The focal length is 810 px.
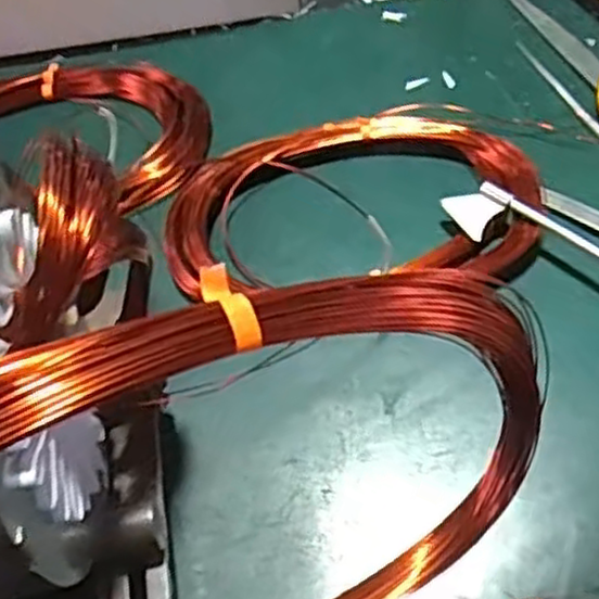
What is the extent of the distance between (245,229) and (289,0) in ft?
0.715

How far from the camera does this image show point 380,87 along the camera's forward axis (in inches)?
21.90

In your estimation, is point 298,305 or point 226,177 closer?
point 298,305

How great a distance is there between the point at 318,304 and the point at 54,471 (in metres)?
0.132

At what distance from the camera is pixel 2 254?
0.280 meters

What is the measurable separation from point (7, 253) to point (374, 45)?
0.382 meters

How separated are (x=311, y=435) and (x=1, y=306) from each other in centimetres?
18.9

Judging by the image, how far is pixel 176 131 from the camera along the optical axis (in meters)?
0.541

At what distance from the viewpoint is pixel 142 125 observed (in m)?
0.558

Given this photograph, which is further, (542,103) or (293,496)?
(542,103)

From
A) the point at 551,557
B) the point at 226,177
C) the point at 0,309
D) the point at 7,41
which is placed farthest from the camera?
the point at 7,41

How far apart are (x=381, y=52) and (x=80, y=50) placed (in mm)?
232

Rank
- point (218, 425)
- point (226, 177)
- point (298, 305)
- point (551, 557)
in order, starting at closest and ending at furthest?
point (298, 305) < point (551, 557) < point (218, 425) < point (226, 177)

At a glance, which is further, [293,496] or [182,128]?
[182,128]

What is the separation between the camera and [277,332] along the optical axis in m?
0.195

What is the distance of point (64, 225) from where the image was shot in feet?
0.885

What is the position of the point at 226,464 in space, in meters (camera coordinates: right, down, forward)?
(-0.036, 0.083, 0.410)

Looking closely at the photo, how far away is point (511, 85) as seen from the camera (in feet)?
1.788

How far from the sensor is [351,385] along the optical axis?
42.3cm

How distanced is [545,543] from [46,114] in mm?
430

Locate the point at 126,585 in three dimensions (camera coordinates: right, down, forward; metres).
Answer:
(-0.072, 0.121, 0.350)

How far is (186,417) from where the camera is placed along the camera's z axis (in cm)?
43.2

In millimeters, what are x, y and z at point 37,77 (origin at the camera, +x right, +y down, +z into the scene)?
(-184, -157, 587)
